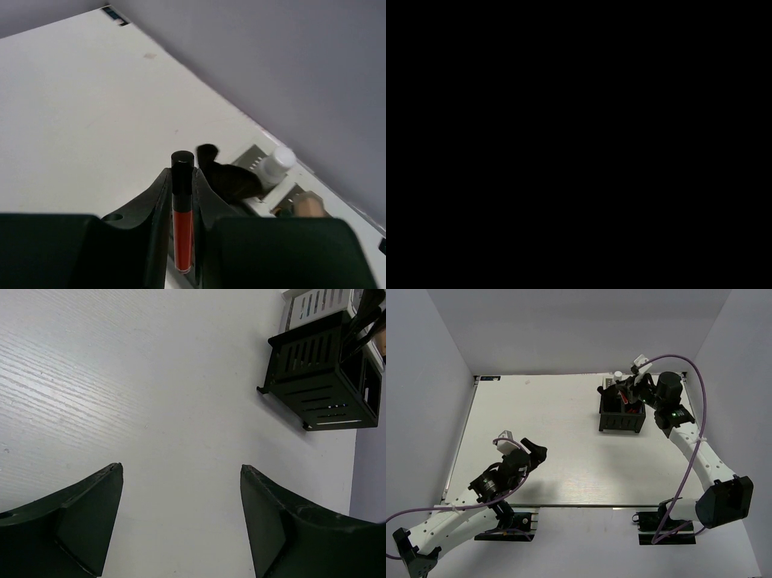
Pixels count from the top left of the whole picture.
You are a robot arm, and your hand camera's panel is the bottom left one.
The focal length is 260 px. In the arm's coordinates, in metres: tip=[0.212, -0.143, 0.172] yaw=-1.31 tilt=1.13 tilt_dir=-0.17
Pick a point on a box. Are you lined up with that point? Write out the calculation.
Box: pixel (328, 395)
Going straight down, the gripper lands at: (82, 464)
Error right in the image ~ 0.332 m
Error up in the image ~ 0.108 m
Image right, in the arm's axes = (cos(yaw), sin(yaw)) = (cos(-1.31), sin(-1.31)) = (0.258, -0.966)
Image up, in the arm's axes = (-sin(yaw), cos(yaw)) = (0.966, 0.258)
Move = error right * image right + error up * image up = 0.332 * (0.258, -0.966) + 0.108 * (0.966, 0.258) = (0.190, -0.293) m
New position = tip + move = (0.212, -0.143) + (0.190, -0.293) = (0.402, -0.436) m
Distance to move = sqrt(0.190**2 + (-0.293)**2) = 0.349 m
Lined up (within 0.02 m)? 0.349 >= 0.02, so no
